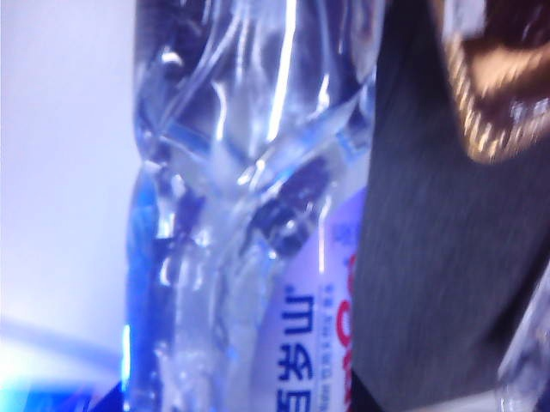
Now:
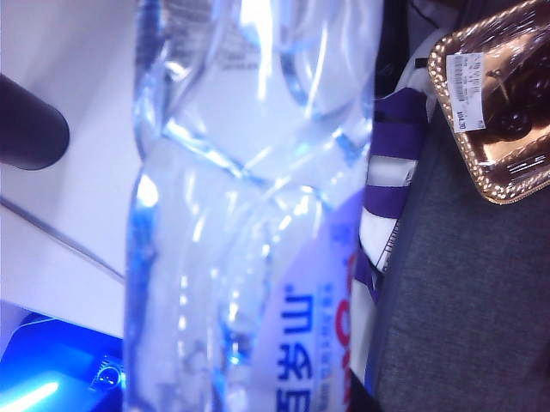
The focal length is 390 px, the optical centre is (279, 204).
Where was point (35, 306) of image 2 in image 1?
out of view
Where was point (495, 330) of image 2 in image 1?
[441, 313]
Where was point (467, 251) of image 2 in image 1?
[421, 217]
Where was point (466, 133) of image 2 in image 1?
[460, 37]
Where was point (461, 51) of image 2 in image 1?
out of view
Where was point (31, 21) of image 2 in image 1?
out of view
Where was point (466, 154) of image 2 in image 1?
[454, 76]
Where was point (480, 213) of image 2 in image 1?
[446, 162]
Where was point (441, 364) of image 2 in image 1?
[373, 362]
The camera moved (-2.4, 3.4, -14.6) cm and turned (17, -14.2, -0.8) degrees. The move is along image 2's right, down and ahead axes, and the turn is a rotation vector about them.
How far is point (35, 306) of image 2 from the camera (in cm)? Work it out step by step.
In image 1: out of view, so can't triangulate
Depth: about 37.1 cm
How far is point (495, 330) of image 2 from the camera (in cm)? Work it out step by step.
In image 1: (441, 313)
Lens distortion: small
Corrected for the turn = (441, 313) rotated by (-17, 14.2, 0.8) degrees = (608, 492)
Parallax in y = 492 - 330 = 162 px
Pixels from centre = 492 - 204 = 288 px
Depth = (focal length * move down - pixels from centre * move ahead) / parallax = (390 * 3.4 - 288 * (-14.6)) / 162 = (1326 - (-4204.8)) / 162 = 5530.8 / 162 = 34.1 cm
